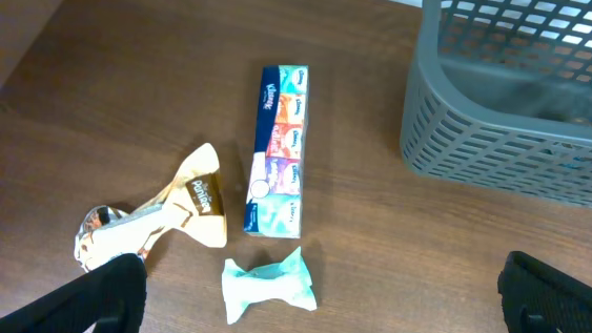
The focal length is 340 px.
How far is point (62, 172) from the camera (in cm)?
51.5
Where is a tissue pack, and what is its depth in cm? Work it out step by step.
Location: (274, 189)
Opposite edges: (255, 149), (303, 152)
Apparent size = √((303 - 255)² + (152 - 149)²) = 48 px
True size ≈ 6.9 cm
Distance from the camera = focal length × true size / apparent size = 340 × 6.9 / 48 = 48.9 cm
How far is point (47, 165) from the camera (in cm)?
51.8
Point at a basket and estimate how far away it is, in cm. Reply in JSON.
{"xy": [569, 60], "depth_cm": 57.0}
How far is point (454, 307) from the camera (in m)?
0.48
